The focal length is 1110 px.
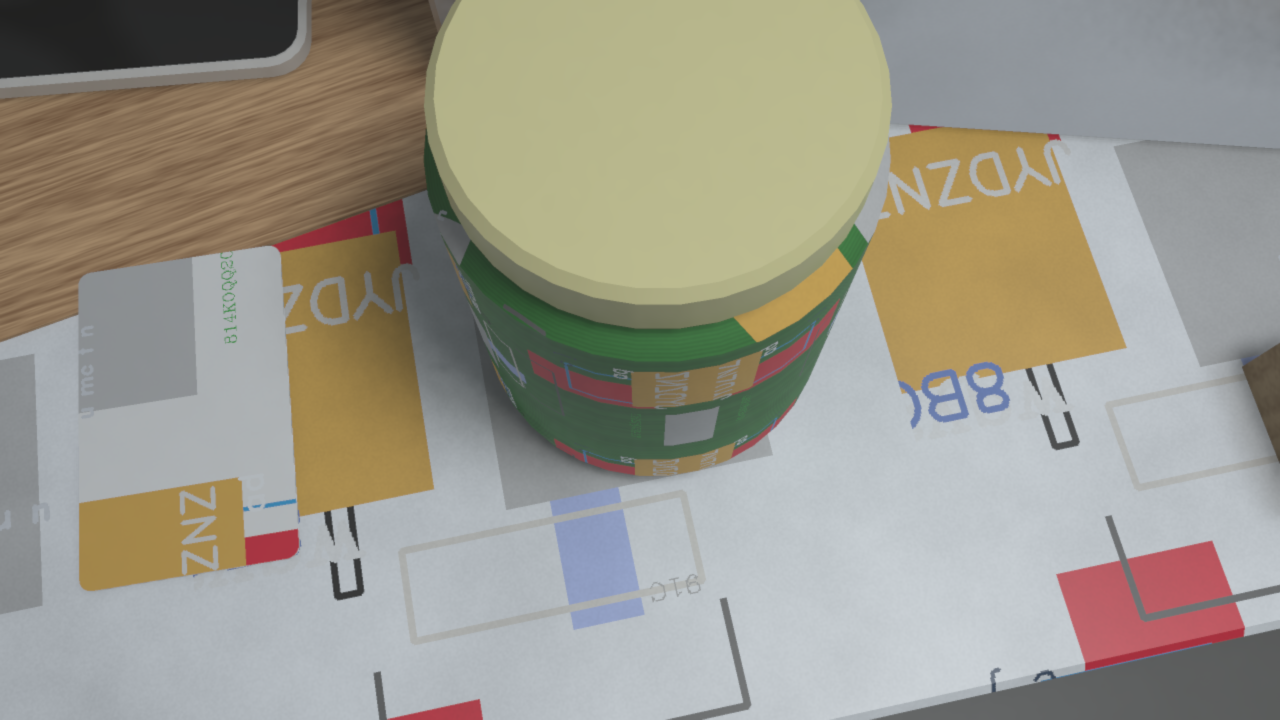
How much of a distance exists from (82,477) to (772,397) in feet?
0.577

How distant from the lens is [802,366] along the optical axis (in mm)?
239

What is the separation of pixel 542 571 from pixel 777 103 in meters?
0.138

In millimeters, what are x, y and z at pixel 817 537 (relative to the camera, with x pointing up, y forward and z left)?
(-44, 279, -44)

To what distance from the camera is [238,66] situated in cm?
31.4

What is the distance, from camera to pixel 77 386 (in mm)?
293

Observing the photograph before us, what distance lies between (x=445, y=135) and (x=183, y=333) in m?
0.143

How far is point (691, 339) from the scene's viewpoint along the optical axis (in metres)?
0.193

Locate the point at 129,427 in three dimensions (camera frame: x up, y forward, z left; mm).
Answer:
(-17, 287, 131)

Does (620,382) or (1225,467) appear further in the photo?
(1225,467)

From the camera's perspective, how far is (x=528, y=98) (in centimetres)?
18.9

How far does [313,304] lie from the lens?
0.984 feet

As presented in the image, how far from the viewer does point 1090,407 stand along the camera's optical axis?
0.289 meters

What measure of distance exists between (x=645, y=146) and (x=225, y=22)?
7.38 inches

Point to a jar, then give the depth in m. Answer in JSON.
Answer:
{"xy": [656, 208], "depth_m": 0.183}

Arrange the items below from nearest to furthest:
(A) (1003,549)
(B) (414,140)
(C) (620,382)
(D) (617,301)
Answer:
(D) (617,301)
(C) (620,382)
(A) (1003,549)
(B) (414,140)

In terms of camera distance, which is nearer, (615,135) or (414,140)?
(615,135)

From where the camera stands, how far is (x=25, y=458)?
286 millimetres
